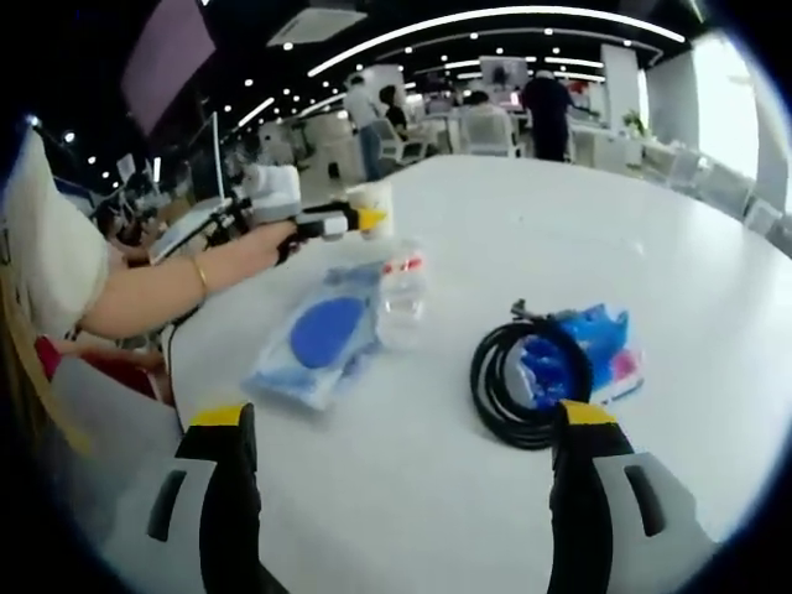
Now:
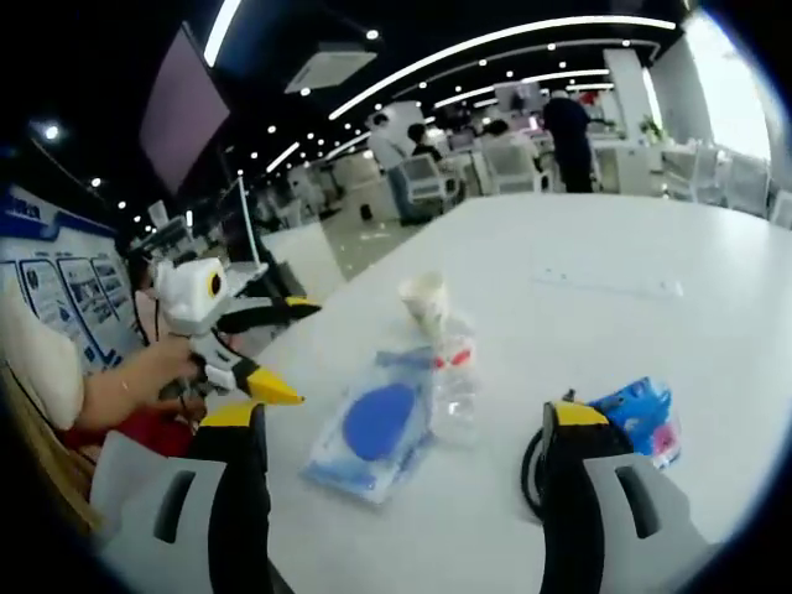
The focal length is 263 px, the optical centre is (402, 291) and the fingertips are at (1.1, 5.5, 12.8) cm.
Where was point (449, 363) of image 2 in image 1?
[397, 269]
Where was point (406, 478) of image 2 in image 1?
[350, 383]
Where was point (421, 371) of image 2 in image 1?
[370, 285]
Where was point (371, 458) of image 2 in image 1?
[315, 366]
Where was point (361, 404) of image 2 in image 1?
[309, 316]
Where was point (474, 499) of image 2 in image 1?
[421, 407]
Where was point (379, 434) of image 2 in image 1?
[325, 345]
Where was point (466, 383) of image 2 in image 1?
[413, 287]
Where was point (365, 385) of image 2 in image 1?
[314, 299]
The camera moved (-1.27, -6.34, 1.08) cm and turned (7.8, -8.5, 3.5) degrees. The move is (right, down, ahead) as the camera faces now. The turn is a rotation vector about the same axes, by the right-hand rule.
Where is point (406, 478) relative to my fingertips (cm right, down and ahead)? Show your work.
In image 1: (350, 383)
Lens distortion: too large to triangulate
Estimated depth ≈ 21.4 cm
Right of the camera ≈ 0.4 cm
Down from the camera ≈ 18.6 cm
From the fingertips = (right, down, depth) - fingertips = (0.4, 18.6, 21.4) - (1.1, 5.5, 12.8) = (-0.7, 13.1, 8.6) cm
If I closed now, would that point be between the fingertips? no
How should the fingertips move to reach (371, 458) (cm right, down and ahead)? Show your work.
In image 1: (315, 366)
Lens distortion: too large to triangulate
Estimated depth ≈ 23.2 cm
Right of the camera ≈ -3.1 cm
Down from the camera ≈ 17.3 cm
From the fingertips = (right, down, depth) - fingertips = (-3.1, 17.3, 23.2) - (1.1, 5.5, 12.8) = (-4.2, 11.8, 10.4) cm
If I closed now, would that point be between the fingertips? no
